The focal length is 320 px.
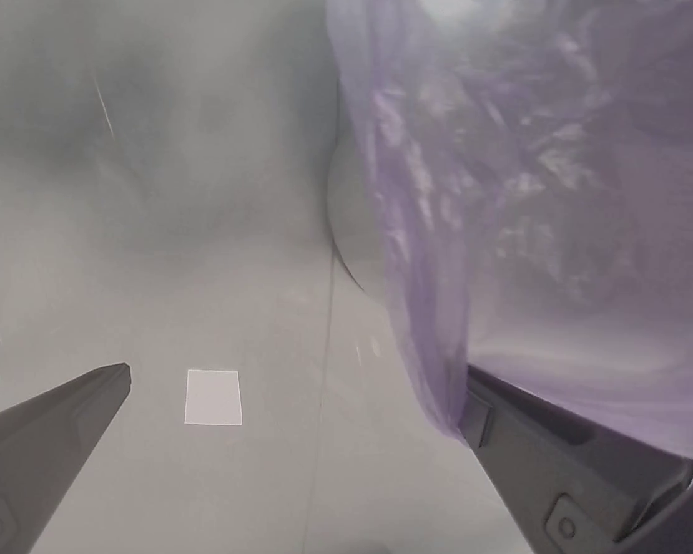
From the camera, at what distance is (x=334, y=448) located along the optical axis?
0.880ft

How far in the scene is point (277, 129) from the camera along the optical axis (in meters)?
0.230

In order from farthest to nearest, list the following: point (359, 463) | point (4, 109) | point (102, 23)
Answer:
point (359, 463) → point (102, 23) → point (4, 109)

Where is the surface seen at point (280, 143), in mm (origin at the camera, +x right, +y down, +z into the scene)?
(-49, -102, 232)

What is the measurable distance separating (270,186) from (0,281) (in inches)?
8.16

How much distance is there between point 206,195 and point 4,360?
0.187 m

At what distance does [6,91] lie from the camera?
5.00 inches

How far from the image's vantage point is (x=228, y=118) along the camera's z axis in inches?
8.41

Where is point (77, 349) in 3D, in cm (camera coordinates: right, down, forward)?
(-17.0, 5.7, 16.7)

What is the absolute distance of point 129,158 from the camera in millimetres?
180

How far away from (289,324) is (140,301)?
0.352 feet

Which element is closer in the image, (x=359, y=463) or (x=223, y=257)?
(x=223, y=257)

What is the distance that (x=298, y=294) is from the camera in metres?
0.242

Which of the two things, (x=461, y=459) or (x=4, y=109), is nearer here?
(x=4, y=109)

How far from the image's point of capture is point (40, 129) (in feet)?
0.477

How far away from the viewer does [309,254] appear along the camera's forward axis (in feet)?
0.803

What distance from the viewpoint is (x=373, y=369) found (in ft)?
0.929

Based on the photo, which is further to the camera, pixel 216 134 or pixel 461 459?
pixel 461 459

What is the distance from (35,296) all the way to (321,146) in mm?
240

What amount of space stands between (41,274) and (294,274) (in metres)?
0.179

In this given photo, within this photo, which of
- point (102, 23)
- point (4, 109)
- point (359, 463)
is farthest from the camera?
point (359, 463)

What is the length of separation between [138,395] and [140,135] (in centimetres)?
18.5

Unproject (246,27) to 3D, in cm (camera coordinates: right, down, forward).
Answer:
(-7.8, -21.5, 21.7)
